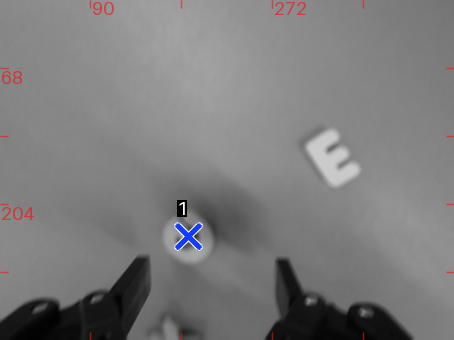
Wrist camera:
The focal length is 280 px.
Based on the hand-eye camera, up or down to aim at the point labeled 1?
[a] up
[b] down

a

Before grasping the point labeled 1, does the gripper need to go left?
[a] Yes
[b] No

a

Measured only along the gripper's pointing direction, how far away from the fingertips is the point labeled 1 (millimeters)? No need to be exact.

13mm.

